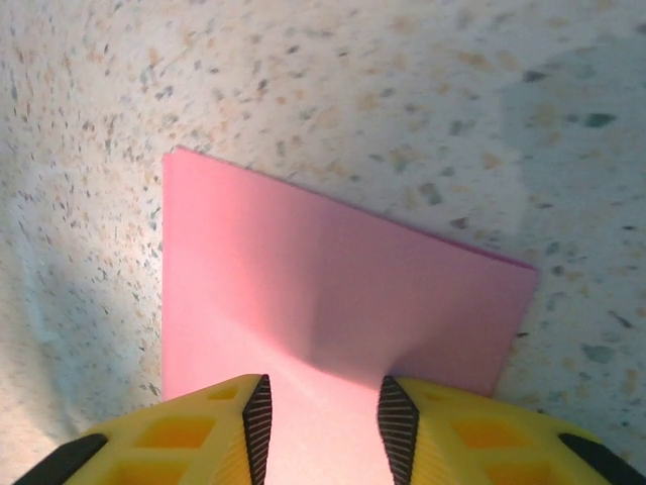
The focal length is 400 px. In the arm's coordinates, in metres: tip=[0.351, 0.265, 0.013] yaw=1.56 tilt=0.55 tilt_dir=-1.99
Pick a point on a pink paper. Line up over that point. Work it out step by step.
Pink paper: pixel (295, 287)
Where the gripper would land: (341, 381)
Error right in the picture ≈ -0.013 m
Error up in the picture ≈ 0.023 m
Picture right, in the arm's axes = (cos(yaw), sin(yaw)) = (cos(1.56), sin(1.56)) = (0.011, 1.000)
Picture up, in the arm's axes = (-sin(yaw), cos(yaw)) = (-1.000, 0.011)
Move = error right × picture right + error up × picture up = -0.013 × (0.011, 1.000) + 0.023 × (-1.000, 0.011) = (-0.023, -0.013) m
Target = tip + move = (0.351, 0.265) + (-0.023, -0.013) = (0.328, 0.252) m
Distance to move = √((-0.023)² + (-0.013)²) = 0.026 m
Lined up already (within 0.02 m)? 0.026 ≥ 0.02, so no
